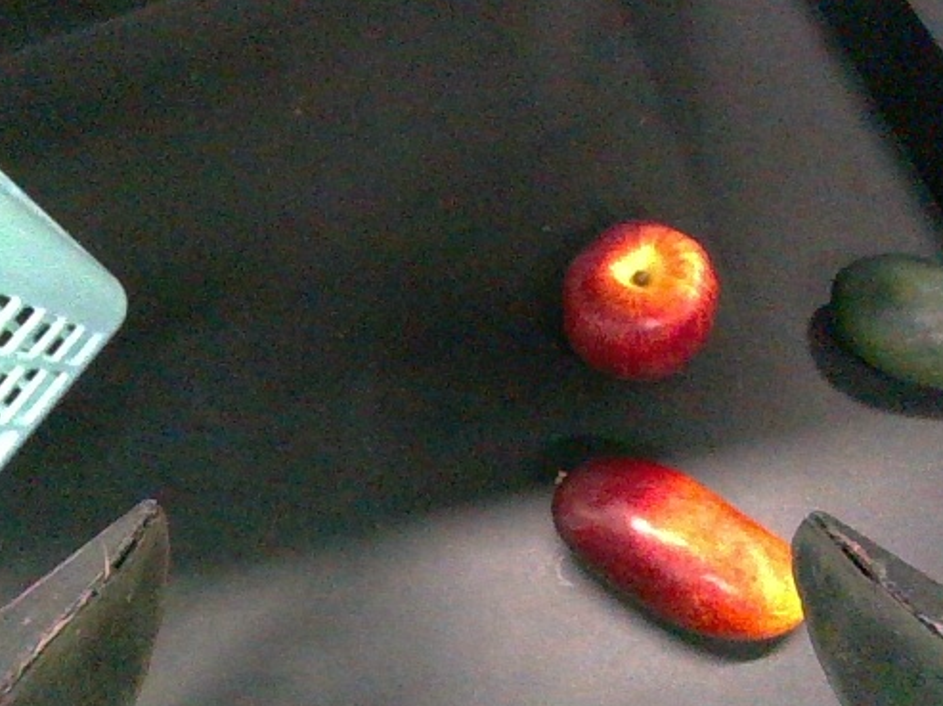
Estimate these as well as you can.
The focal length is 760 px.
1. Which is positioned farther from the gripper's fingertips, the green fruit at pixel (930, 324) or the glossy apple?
green fruit
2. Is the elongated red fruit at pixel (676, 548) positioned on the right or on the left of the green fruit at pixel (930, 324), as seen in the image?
left
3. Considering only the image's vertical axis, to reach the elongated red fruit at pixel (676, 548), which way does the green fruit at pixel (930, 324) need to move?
down
